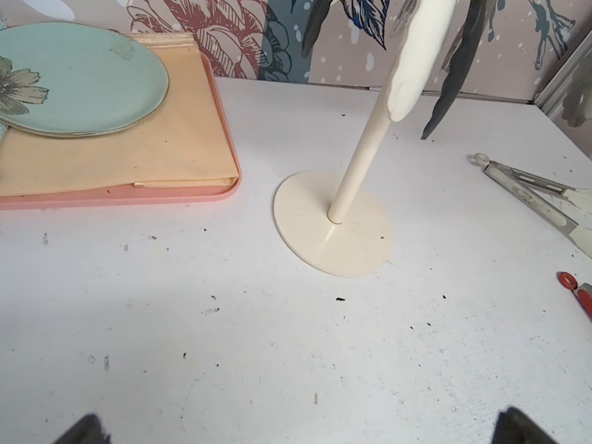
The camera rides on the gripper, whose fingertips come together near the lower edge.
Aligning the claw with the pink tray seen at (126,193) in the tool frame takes 159 millimeters left and 64 millimeters down.
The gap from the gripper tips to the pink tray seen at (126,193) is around 321 millimeters.
